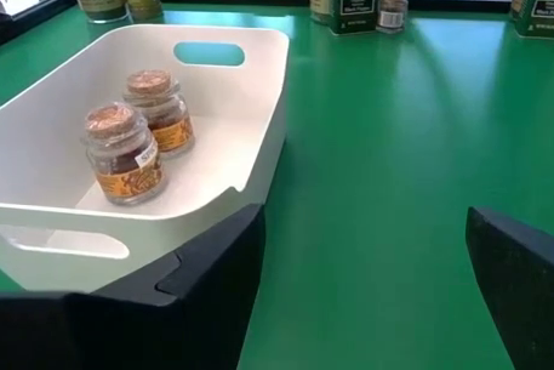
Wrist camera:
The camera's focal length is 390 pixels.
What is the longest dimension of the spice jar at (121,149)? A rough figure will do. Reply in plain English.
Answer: The longest measurement of the spice jar at (121,149) is around 6 centimeters.
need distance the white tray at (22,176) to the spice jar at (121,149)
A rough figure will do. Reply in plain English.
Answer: The real-world distance between the white tray at (22,176) and the spice jar at (121,149) is approximately 5 centimeters.
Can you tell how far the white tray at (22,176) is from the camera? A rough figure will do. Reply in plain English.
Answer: The range from the camera to the white tray at (22,176) is 22 centimeters.
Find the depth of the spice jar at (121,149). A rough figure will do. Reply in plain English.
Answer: From the viewpoint of this photo, the spice jar at (121,149) is 23 centimeters away.
